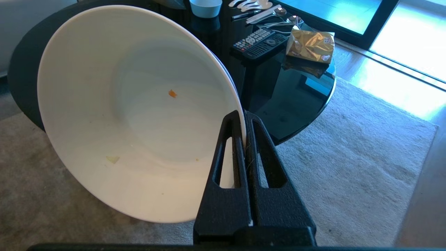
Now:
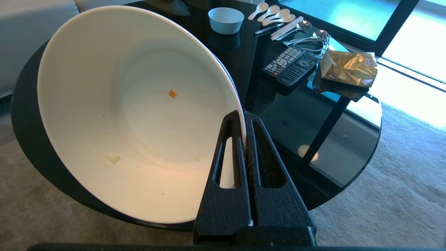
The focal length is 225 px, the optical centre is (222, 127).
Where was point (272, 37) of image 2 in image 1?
[247, 21]
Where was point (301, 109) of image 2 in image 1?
[261, 78]
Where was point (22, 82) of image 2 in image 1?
[18, 50]
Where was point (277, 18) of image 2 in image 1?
[255, 5]
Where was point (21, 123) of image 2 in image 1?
[15, 81]
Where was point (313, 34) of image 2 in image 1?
[287, 19]
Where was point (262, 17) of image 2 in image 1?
[242, 5]
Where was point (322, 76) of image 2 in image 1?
[286, 53]
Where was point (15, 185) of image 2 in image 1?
[14, 152]
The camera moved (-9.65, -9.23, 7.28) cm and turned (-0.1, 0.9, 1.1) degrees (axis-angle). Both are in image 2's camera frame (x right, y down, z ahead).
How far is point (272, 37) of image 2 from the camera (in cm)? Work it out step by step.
In image 1: (247, 21)
Lens distortion: small
Corrected for the turn = (247, 21) rotated by (0.1, -0.9, -1.1) degrees = (241, 20)
Disparity in x = 241 - 272 = -31 px
Pixels from centre = 241 - 222 = 19 px
Depth = (focal length * move right - pixels from centre * move ahead) / disparity = (225 * (-9.65) - 19 * 7.28) / (-31) = (-2171.25 - 138.32) / (-31) = -2309.57 / (-31) = 74.5 cm
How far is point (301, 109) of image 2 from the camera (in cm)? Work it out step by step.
In image 1: (261, 78)
Lens distortion: small
Corrected for the turn = (261, 78) rotated by (0.1, -0.9, -1.1) degrees = (256, 77)
Disparity in x = 256 - 301 = -45 px
Pixels from centre = 256 - 222 = 34 px
Depth = (focal length * move right - pixels from centre * move ahead) / disparity = (225 * (-9.65) - 34 * 7.28) / (-45) = (-2171.25 - 247.52) / (-45) = -2418.77 / (-45) = 53.8 cm
